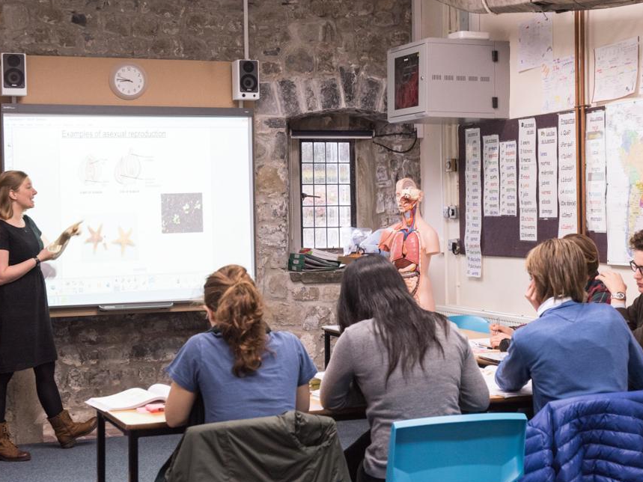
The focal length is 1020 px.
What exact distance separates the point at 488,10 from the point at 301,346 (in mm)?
2859

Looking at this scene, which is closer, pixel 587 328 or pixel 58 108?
pixel 587 328

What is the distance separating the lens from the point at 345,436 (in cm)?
649

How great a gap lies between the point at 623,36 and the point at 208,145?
288 cm

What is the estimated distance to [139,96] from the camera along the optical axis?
6.80 meters

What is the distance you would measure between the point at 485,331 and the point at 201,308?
85.0 inches

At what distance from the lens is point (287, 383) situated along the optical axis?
10.4 ft

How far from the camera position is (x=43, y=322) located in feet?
20.6

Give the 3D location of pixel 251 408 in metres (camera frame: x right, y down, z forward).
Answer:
(-0.21, 0.50, 3.08)

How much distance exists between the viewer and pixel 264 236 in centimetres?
717

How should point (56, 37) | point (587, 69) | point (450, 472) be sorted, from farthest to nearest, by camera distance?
1. point (56, 37)
2. point (587, 69)
3. point (450, 472)

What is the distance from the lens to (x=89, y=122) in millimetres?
6657

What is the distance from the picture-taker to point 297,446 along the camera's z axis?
2.86 metres

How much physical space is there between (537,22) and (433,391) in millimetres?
3577

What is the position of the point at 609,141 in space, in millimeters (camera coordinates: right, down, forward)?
(1555, -539, 5442)

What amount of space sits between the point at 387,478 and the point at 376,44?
4934 mm

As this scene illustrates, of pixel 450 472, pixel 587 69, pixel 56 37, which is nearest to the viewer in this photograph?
pixel 450 472

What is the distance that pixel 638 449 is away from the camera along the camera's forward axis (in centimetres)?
304

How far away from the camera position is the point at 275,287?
7199 millimetres

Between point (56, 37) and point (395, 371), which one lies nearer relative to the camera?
point (395, 371)

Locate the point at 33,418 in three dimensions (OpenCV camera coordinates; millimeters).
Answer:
(-1829, 1128, 6659)

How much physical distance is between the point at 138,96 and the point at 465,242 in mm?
2408
